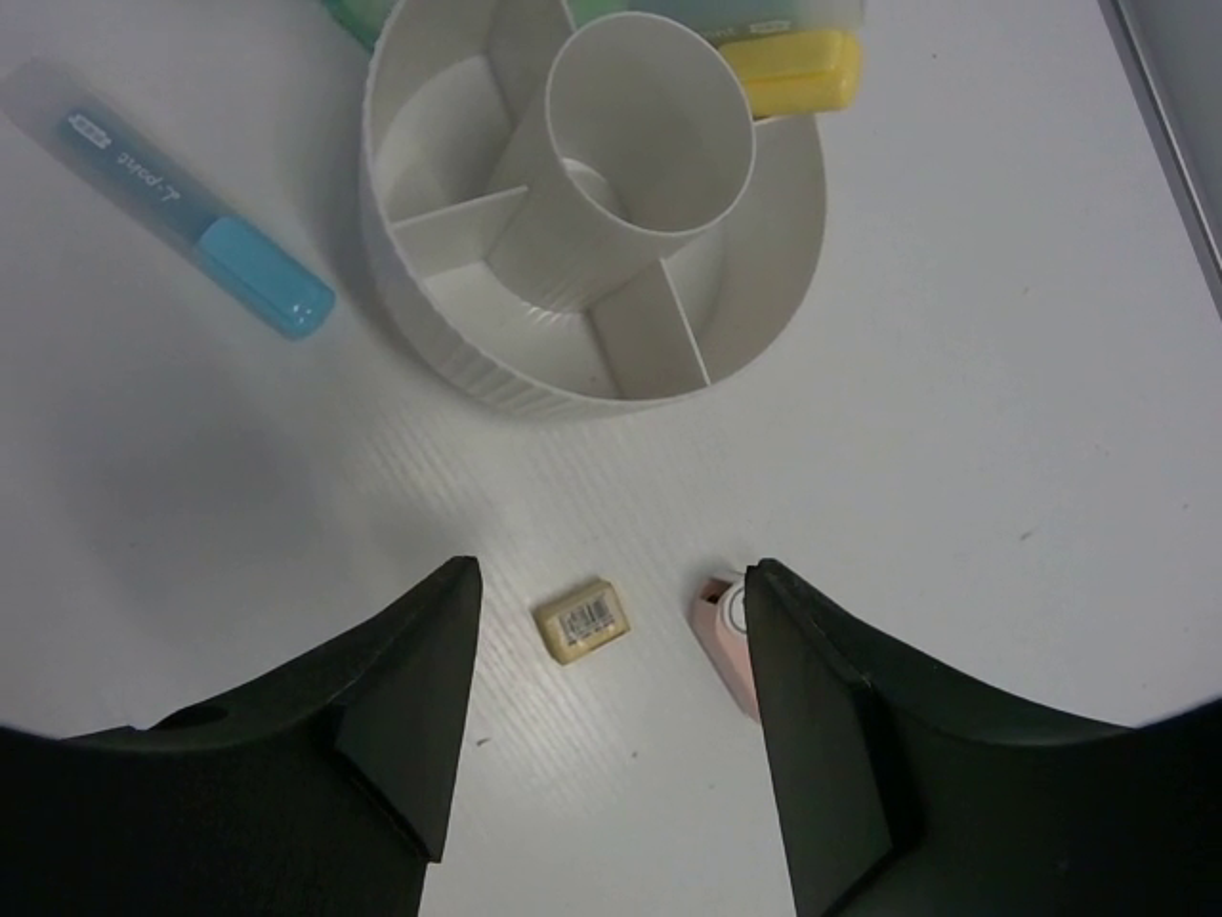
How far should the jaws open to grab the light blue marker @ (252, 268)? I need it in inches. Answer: roughly 0.8 in
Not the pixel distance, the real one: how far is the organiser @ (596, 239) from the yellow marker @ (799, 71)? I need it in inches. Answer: roughly 3.3 in
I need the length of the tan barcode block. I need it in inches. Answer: roughly 1.3 in
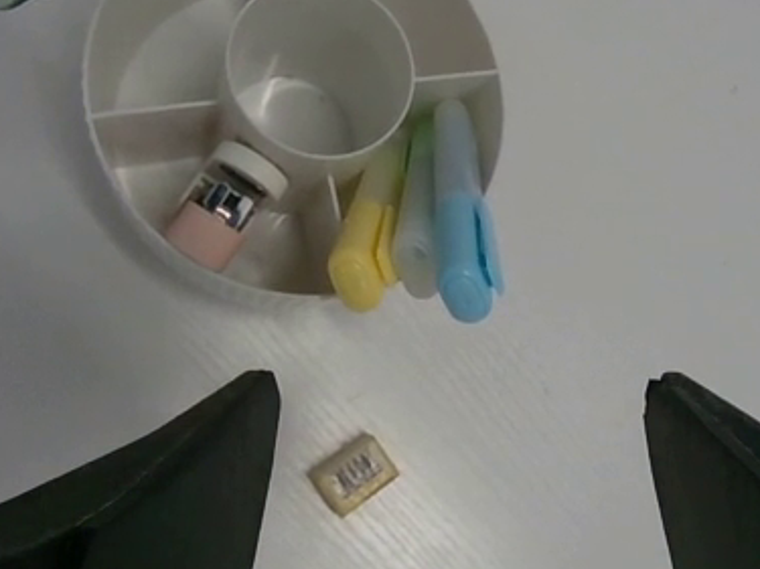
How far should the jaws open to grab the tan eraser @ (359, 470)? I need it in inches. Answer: roughly 1.3 in
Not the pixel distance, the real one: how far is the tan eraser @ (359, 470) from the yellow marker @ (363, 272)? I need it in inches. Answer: roughly 5.3 in
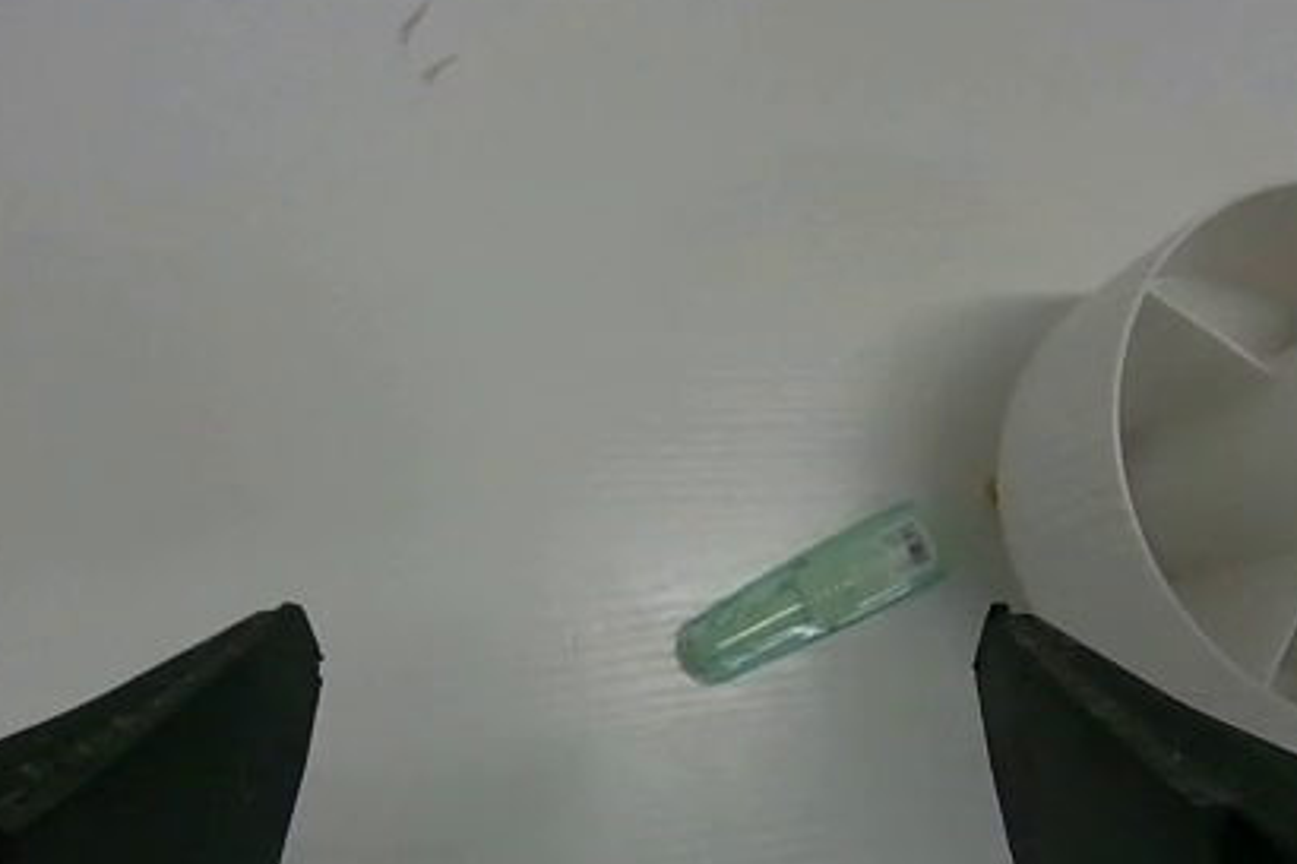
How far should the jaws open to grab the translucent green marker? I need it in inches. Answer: roughly 1.0 in
